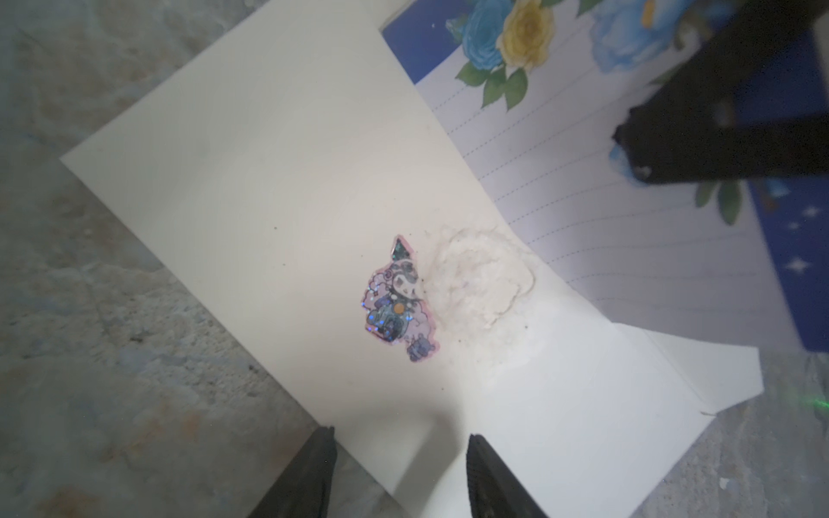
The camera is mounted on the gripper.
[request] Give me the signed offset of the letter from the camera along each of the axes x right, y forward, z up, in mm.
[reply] (65, 82, 14)
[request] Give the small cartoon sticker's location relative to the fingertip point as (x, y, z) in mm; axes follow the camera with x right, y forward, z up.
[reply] (1, 12, 43)
